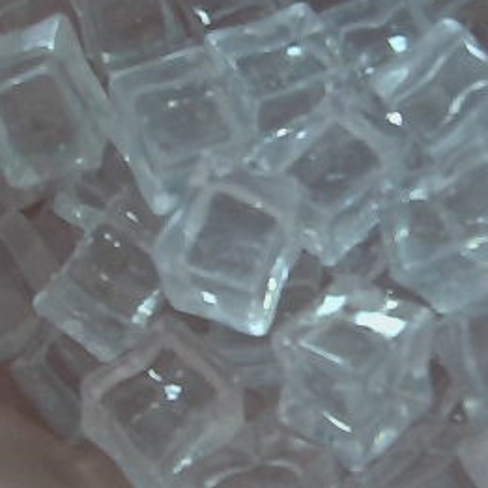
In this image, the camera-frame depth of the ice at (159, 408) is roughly 7.0 inches.
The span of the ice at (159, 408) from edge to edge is 1.1 inches.
